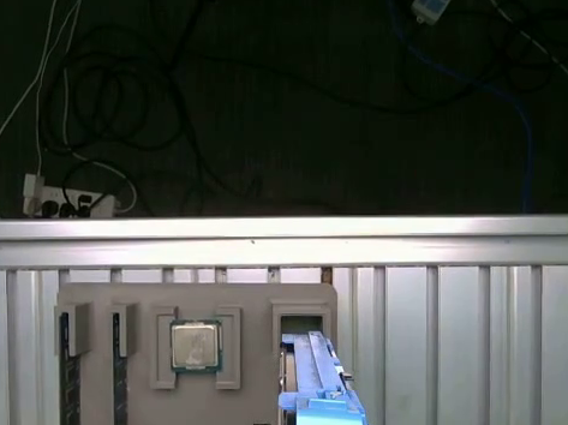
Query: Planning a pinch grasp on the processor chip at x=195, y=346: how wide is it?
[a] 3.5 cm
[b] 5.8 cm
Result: [a] 3.5 cm
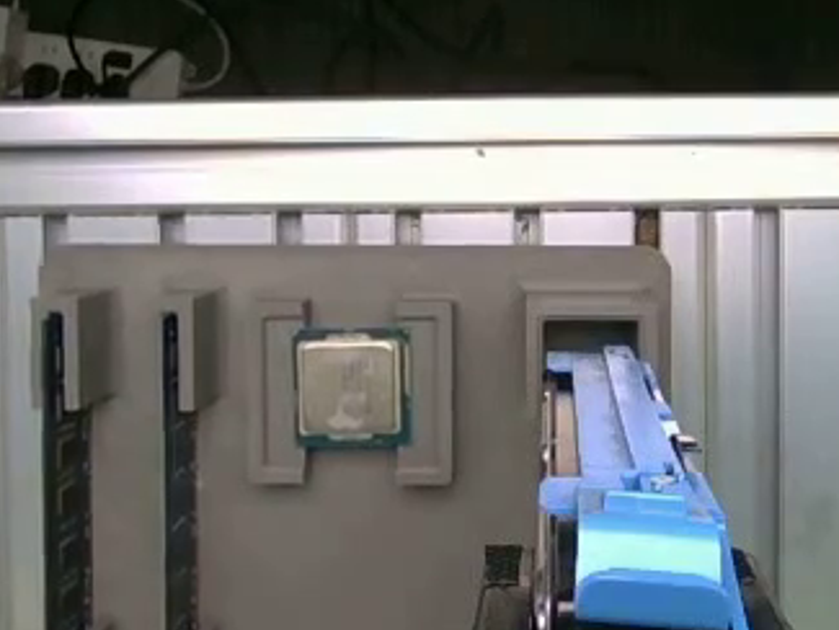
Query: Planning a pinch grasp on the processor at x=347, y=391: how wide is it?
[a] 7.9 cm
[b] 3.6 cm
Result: [b] 3.6 cm
